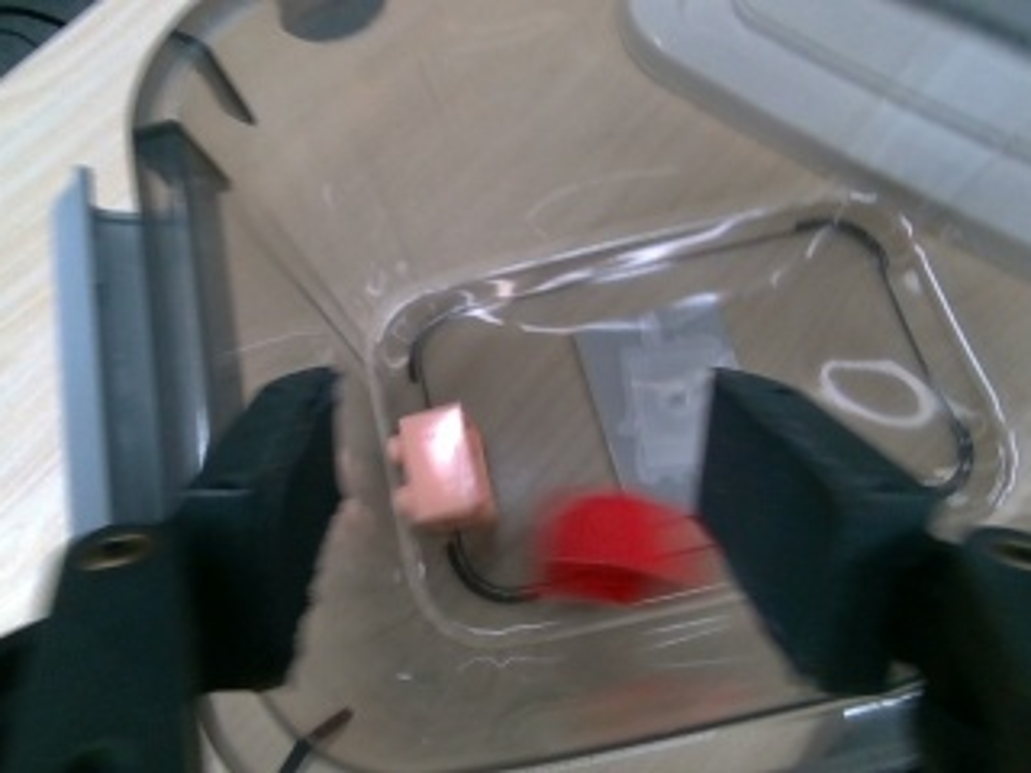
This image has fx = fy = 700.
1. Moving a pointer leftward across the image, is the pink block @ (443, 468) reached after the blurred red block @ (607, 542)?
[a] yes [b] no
[a]
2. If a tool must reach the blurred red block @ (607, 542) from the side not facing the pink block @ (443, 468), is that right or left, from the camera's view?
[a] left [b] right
[b]
